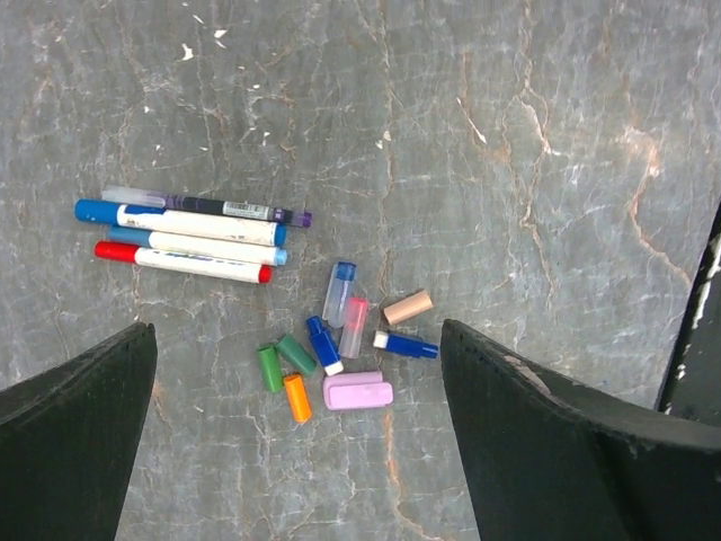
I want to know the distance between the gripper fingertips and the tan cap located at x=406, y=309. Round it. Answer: ~18 cm.
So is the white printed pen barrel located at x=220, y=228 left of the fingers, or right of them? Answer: Left.
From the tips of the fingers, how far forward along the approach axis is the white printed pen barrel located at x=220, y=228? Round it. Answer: ~14 cm.
